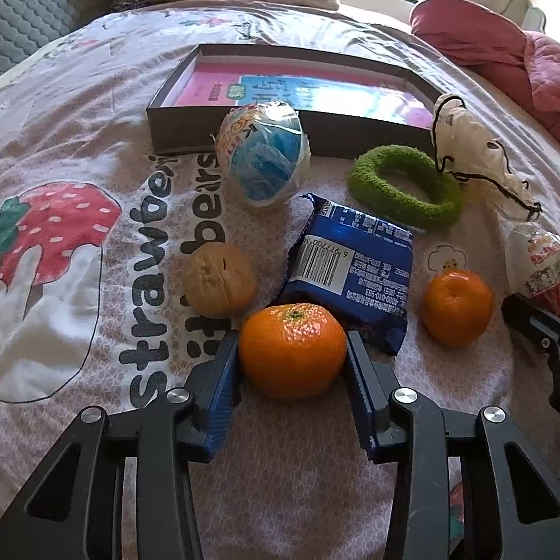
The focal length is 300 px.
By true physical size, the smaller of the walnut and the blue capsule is the walnut.
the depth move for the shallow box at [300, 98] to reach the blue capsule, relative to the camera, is closer
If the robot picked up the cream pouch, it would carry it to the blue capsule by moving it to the left in the frame.
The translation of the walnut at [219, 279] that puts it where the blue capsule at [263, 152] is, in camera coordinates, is 1.6 cm right, 5.7 cm up and 1.1 cm forward.
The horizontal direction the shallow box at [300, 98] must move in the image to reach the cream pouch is right.
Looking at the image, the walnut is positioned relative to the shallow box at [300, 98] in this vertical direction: down.
